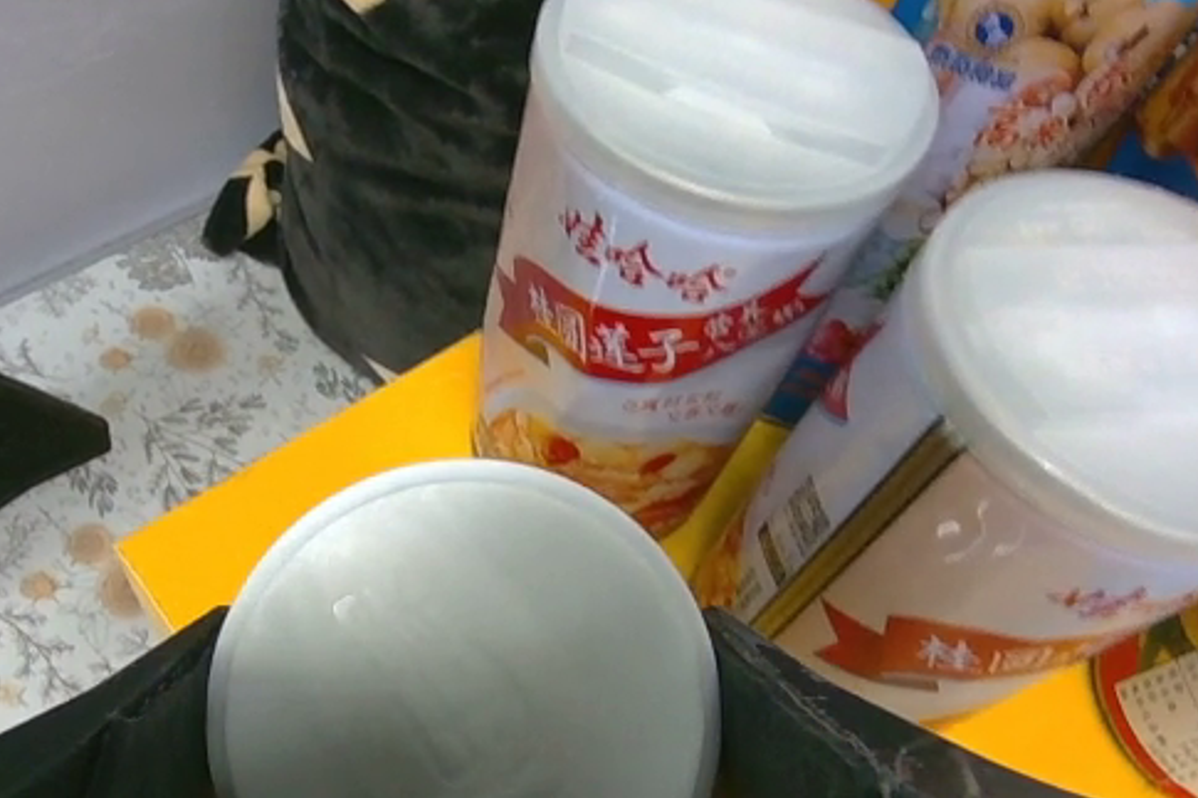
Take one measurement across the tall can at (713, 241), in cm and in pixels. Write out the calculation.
Physical span ≈ 5.8 cm
Opposite edges: (520, 151), (827, 294)
Apparent span = √((827 − 520)² + (294 − 151)²) = 339 px
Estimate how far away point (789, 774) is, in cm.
9.5
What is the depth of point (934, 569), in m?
0.145
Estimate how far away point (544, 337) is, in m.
0.190
